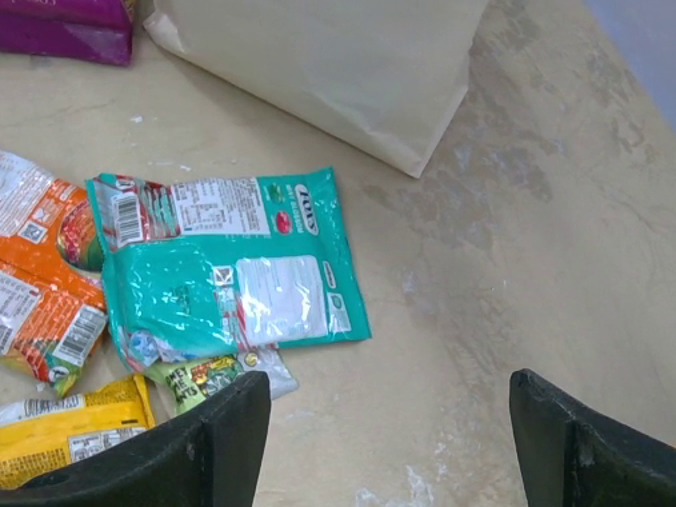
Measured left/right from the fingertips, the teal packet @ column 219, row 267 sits 0.113 m left.
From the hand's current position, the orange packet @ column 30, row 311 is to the left.
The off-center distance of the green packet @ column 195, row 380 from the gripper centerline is 0.127 m left.
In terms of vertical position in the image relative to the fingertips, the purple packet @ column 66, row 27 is further up.
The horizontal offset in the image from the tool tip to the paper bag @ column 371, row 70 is 0.013 m left.
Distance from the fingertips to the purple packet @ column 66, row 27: 0.407 m.
